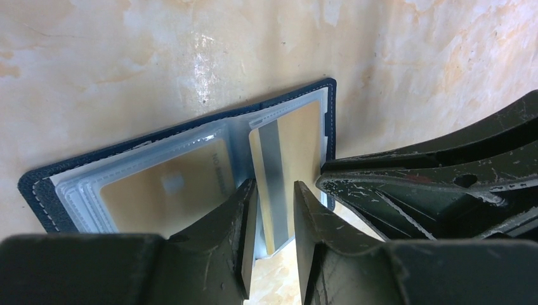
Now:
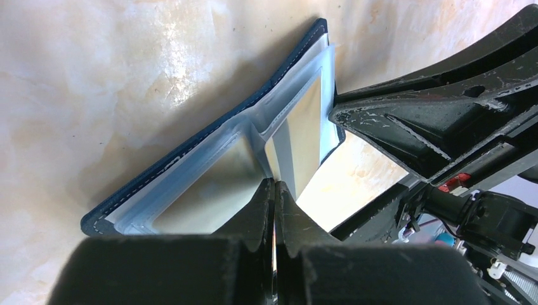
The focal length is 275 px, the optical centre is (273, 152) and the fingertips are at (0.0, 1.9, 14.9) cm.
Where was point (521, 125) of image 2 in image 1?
[521, 226]
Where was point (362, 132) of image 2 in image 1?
[350, 203]
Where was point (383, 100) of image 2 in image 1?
[370, 175]
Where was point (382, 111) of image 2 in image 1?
[370, 186]
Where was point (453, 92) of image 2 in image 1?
[443, 177]
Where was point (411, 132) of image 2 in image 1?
[400, 212]
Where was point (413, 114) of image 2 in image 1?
[402, 193]
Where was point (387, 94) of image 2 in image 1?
[376, 168]
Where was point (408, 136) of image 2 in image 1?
[399, 215]
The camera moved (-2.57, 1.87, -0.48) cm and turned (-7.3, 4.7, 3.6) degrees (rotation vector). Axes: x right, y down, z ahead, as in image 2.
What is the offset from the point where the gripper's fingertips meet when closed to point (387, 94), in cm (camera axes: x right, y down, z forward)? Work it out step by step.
In image 1: (376, 168)
Lens distortion: small
Without the rotation = (376, 168) rotated by (7.3, -4.7, -3.6) degrees = (351, 127)
Shift in x = 351 - 387 = -36 px
Pixels from centre = 351 - 273 = 78 px
Depth = (focal length × move right - pixels from centre × move ahead) / shift = (275 × (-2.57) - 78 × (-0.48)) / (-36) = (-706.75 - (-37.44)) / (-36) = -669.31 / (-36) = 18.6 cm
Right of the camera = (x - centre x) × depth / focal length = (387 - 273) × 18.6 / 275 = 7.7 cm
Down from the camera = (y - centre y) × depth / focal length = (94 - 152) × 18.6 / 275 = -3.9 cm
From the fingertips = (right, down, depth) - fingertips = (7.7, -3.9, 18.6) - (0.0, 1.9, 14.9) = (7.7, -5.8, 3.7) cm
Between the fingers? no
